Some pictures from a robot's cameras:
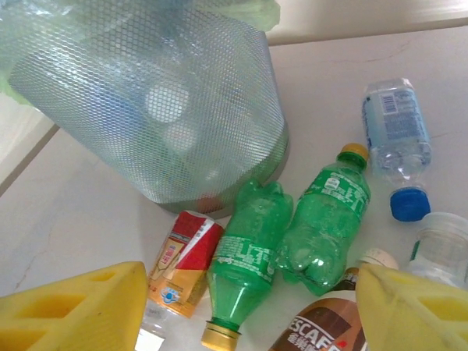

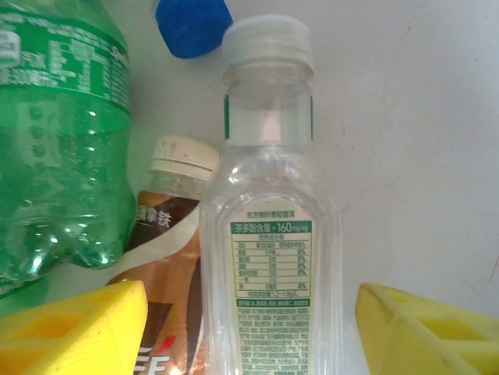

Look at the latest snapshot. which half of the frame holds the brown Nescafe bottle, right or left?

Left

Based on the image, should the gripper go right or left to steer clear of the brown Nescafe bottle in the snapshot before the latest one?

Left

